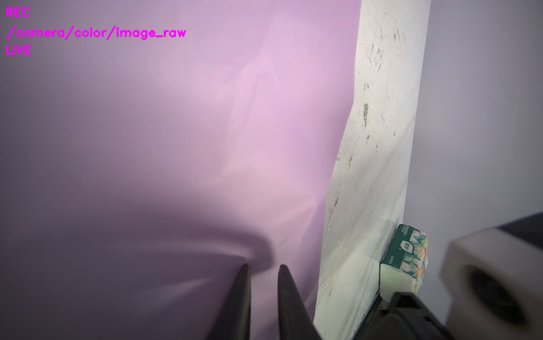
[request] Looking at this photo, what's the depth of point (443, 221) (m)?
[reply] ~0.51m
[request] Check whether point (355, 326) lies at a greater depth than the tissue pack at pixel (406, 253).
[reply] no
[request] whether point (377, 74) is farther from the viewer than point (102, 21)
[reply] yes
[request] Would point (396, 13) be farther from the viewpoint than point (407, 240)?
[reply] no
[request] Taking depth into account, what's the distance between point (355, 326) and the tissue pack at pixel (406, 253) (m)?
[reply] ~0.18m
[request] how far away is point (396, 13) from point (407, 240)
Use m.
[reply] ~0.40m
